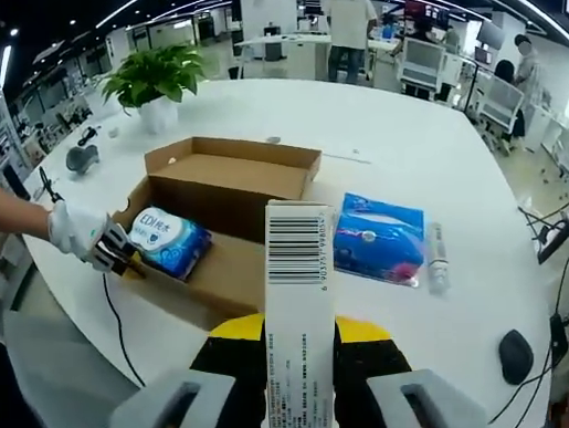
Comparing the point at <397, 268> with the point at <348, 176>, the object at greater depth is the point at <348, 176>.
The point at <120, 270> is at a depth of 28.6 cm.
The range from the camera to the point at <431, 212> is 38.7 cm.
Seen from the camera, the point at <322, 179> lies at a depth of 46.6 cm.
